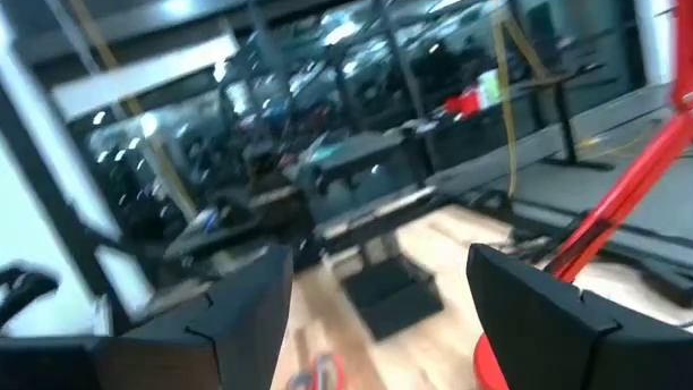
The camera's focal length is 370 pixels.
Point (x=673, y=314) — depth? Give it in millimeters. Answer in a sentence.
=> The depth of point (x=673, y=314) is 353 mm.
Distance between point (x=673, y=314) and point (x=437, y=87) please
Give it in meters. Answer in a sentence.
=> The distance of point (x=673, y=314) from point (x=437, y=87) is about 3.659 m.
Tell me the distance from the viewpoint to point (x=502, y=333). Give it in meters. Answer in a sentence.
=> The distance from the camera to point (x=502, y=333) is 0.085 m.
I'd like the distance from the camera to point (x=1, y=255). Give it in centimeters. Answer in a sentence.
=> The depth of point (x=1, y=255) is 229.7 cm.
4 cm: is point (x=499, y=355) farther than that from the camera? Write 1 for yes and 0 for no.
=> 1
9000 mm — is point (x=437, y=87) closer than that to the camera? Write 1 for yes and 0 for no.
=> 1
